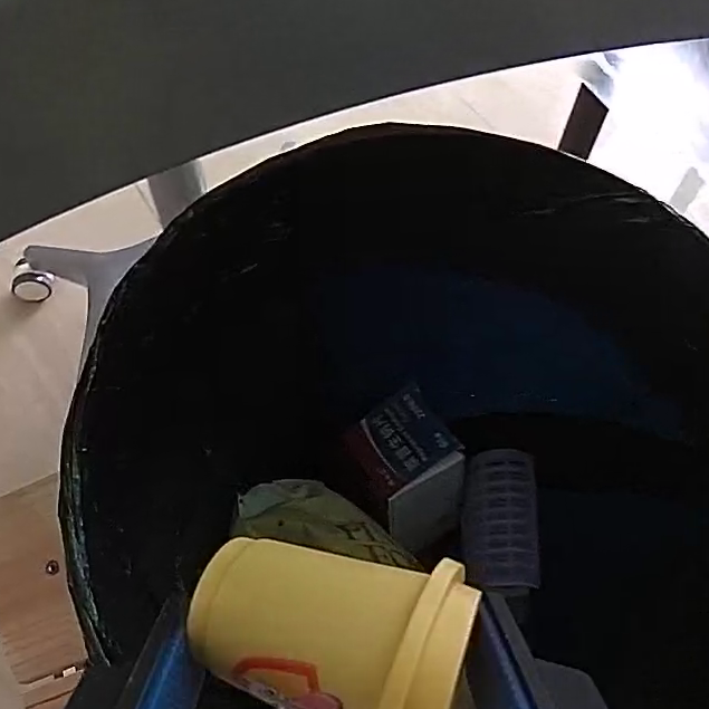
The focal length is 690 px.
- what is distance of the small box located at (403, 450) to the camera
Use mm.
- 328 mm
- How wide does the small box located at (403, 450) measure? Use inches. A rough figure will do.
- 2 in
